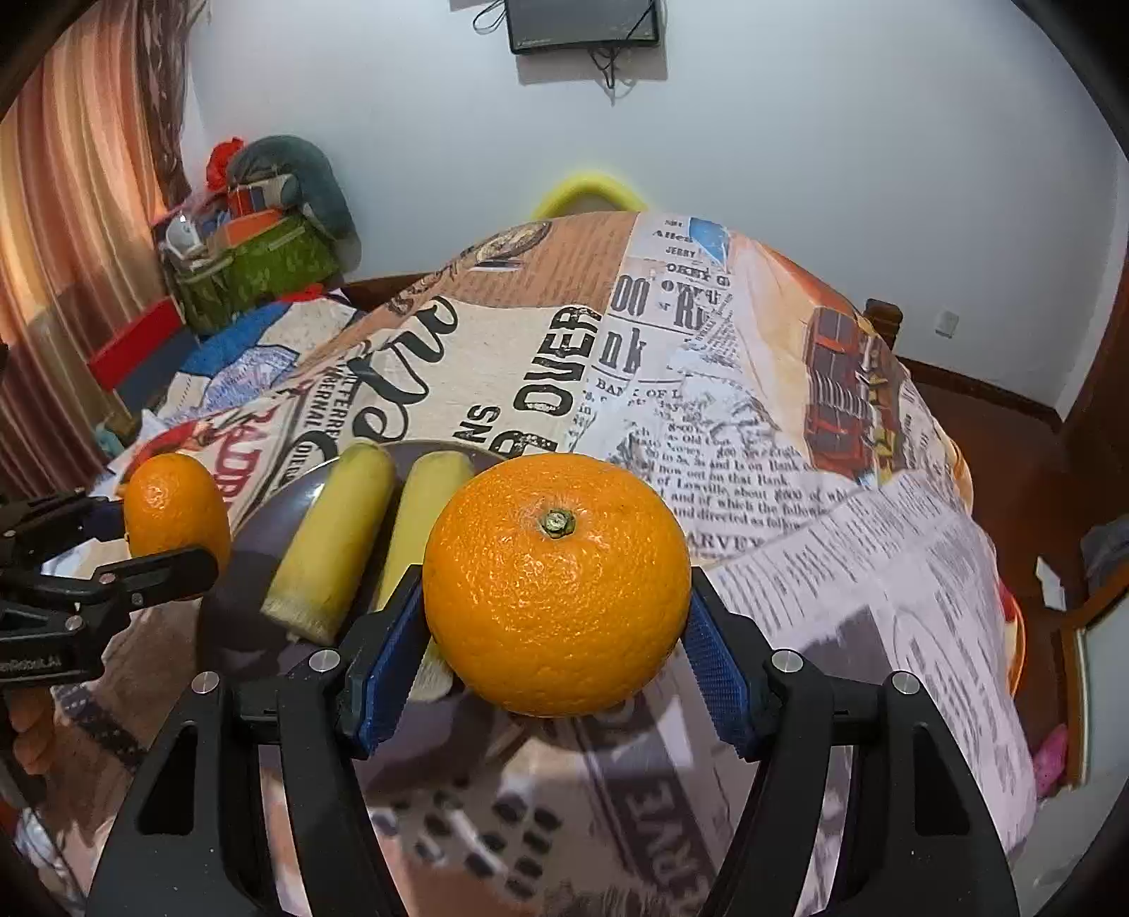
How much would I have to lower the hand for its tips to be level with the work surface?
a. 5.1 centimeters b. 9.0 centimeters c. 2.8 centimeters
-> a. 5.1 centimeters
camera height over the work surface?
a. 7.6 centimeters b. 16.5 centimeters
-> b. 16.5 centimeters
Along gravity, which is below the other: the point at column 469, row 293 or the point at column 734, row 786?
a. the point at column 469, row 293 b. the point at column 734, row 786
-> b. the point at column 734, row 786
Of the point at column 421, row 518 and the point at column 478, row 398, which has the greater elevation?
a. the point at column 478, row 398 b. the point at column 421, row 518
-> b. the point at column 421, row 518
